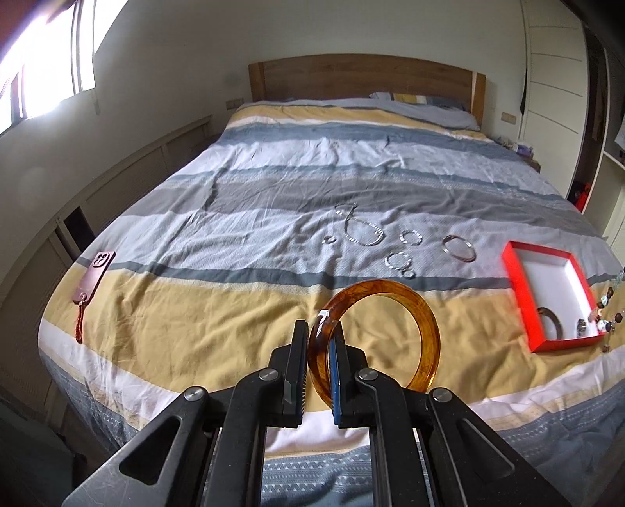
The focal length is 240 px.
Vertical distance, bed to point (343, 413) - 18.3 cm.
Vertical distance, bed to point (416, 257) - 0.0 cm.
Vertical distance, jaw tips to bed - 14.1 cm.
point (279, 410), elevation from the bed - 18.3 cm.
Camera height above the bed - 25.8 cm.
